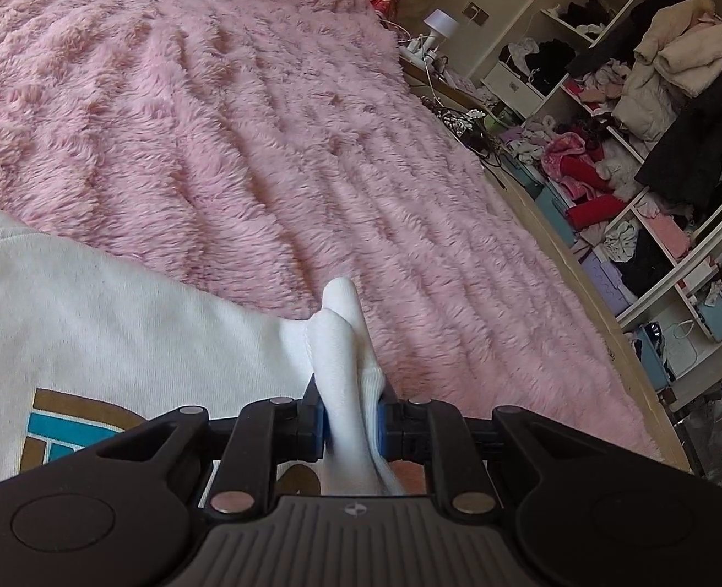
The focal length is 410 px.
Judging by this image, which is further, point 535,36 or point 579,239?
point 535,36

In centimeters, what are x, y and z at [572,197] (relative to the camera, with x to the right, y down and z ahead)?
(104.0, -46.2, 179.5)

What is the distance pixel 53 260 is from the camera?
15.6 cm

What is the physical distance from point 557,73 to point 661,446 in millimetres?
2163

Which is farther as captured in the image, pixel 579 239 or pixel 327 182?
pixel 579 239

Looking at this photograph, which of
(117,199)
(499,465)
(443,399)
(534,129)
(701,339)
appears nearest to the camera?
(499,465)

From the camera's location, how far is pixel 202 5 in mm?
583

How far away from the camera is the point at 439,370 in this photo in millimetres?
280

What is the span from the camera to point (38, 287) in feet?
0.480

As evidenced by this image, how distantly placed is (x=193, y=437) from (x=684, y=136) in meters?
1.997

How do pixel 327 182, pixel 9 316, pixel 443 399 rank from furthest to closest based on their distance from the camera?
pixel 327 182
pixel 443 399
pixel 9 316

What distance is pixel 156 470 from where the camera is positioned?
0.064 m

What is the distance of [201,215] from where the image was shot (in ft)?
0.793

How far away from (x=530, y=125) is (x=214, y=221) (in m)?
2.281

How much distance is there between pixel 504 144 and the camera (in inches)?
82.08

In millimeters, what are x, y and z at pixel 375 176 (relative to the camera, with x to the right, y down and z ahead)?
(15, -122, 419)

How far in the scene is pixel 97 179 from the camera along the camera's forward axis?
0.693ft

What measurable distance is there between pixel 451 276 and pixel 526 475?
0.304 meters

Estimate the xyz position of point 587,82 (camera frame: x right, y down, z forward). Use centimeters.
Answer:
(124.2, -113.4, 177.3)

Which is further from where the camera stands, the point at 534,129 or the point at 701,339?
the point at 534,129

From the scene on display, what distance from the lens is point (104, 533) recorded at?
0.148 ft

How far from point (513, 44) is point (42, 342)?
8.988 feet

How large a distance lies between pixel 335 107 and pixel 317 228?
299 mm
